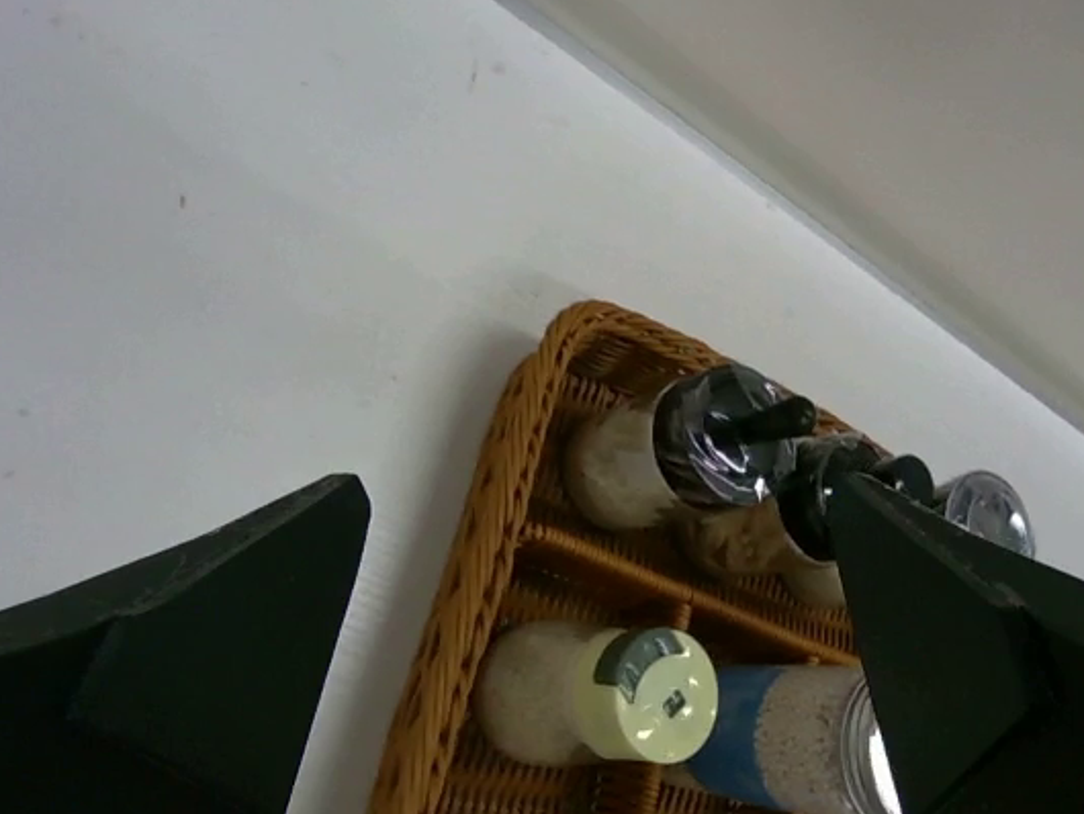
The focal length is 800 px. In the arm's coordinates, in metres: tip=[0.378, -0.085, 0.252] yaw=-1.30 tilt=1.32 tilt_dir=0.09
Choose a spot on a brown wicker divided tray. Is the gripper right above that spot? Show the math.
Brown wicker divided tray: pixel (516, 547)
Going straight down, the gripper lands at: (295, 618)
Offset right in the image ≈ 0.077 m
Offset up in the image ≈ 0.031 m
Image right, in the arm's axes = (cos(yaw), sin(yaw)) = (cos(-1.30), sin(-1.30)) = (0.267, -0.964)
Image up, in the arm's axes = (-sin(yaw), cos(yaw)) = (0.964, 0.267)
Move = offset right × image right + offset up × image up = 0.077 × (0.267, -0.964) + 0.031 × (0.964, 0.267) = (0.050, -0.066) m
Goal = tip + move = (0.378, -0.085) + (0.050, -0.066) = (0.428, -0.151) m
Distance to move = √(0.050² + (-0.066)²) = 0.083 m
Lined up (within 0.02 m)? 0.083 ≥ 0.02, so no
